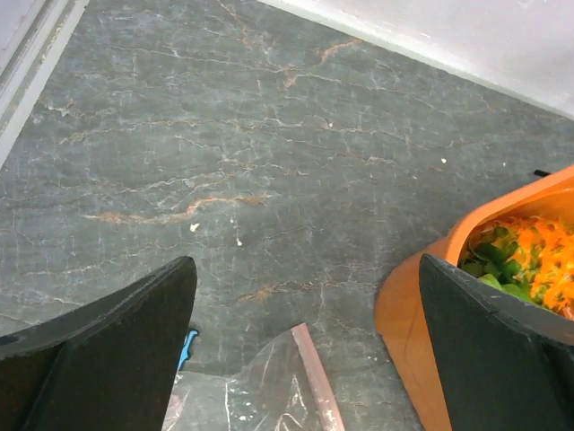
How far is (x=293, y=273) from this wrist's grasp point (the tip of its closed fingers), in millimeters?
257

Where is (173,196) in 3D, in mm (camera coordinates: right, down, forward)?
(-114, -20, 401)

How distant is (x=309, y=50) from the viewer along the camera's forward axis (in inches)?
19.74

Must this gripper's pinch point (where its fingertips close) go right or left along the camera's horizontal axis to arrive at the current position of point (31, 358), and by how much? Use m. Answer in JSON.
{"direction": "left", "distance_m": 0.049}

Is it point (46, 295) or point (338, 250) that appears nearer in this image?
point (46, 295)

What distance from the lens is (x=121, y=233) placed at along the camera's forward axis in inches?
14.94

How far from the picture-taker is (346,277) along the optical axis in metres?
0.414

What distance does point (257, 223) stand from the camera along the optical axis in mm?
412

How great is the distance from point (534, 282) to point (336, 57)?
356 mm

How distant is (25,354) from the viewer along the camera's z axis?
68 millimetres

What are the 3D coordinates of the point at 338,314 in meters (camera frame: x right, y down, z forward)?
(0.054, 0.103, 0.399)

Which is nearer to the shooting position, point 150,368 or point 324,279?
point 150,368

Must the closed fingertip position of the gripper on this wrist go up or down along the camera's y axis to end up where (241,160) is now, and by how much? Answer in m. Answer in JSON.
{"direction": "up", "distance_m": 0.080}

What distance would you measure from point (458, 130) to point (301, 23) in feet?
0.840

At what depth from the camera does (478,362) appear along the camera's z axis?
9.5cm

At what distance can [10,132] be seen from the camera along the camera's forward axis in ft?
1.273

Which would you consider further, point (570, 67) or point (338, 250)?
point (570, 67)

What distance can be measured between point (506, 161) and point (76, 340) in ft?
1.867

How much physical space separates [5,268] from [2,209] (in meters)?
0.055

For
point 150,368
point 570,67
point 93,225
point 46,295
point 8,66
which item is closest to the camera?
point 150,368

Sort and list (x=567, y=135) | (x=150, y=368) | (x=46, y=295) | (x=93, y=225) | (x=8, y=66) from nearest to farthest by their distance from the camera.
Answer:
(x=150, y=368) < (x=46, y=295) < (x=93, y=225) < (x=8, y=66) < (x=567, y=135)

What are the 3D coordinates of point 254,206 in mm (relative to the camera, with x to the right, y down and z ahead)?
(-34, -10, 417)

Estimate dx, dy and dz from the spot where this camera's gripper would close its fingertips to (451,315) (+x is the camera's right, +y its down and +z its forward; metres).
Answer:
(0.042, 0.011, -0.036)

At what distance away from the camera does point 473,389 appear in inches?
3.85

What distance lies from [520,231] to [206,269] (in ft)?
1.009

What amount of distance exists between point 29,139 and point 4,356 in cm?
39.6

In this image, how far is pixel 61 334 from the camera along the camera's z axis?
0.082 meters
